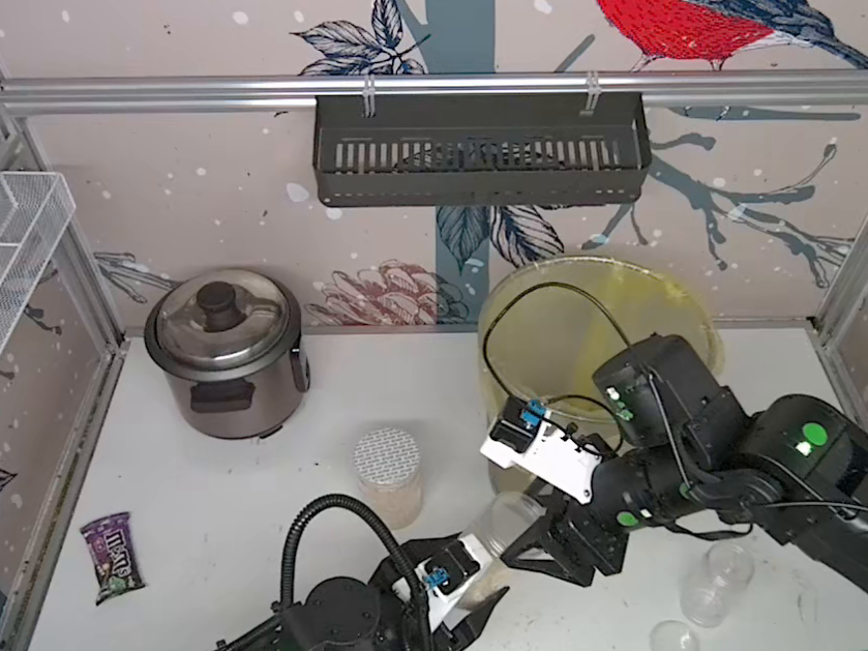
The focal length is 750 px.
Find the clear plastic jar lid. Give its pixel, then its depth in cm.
(671, 643), 90.8 cm
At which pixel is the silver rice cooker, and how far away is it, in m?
(226, 342), 0.987 m
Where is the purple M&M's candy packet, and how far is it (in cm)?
(116, 571), 94.7 cm
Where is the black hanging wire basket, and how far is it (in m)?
(434, 149), 1.080 m
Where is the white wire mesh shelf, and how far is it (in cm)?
(18, 214), 94.7 cm
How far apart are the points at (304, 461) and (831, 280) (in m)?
0.88
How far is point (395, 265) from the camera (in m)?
1.20
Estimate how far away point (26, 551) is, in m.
1.04
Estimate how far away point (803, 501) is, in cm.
44.0
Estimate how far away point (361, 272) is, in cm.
120.8
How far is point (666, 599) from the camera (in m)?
0.94
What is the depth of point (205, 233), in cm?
115.9
